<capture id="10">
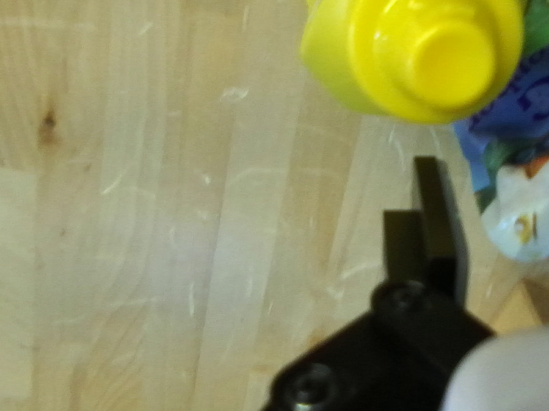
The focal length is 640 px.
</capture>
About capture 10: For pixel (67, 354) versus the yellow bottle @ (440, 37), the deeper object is pixel (67, 354).
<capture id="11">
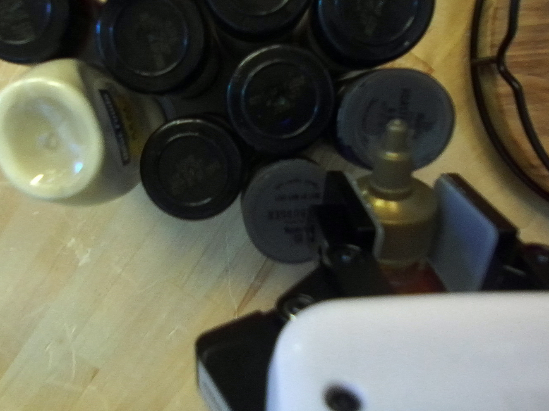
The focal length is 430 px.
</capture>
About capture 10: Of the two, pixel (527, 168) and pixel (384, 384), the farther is pixel (527, 168).
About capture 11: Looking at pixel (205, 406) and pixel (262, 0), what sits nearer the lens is pixel (262, 0).
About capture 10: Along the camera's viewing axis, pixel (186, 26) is 277 mm out.
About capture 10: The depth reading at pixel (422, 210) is 138 mm.
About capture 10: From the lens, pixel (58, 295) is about 344 mm away.
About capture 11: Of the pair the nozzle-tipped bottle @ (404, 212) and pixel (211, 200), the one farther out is pixel (211, 200).
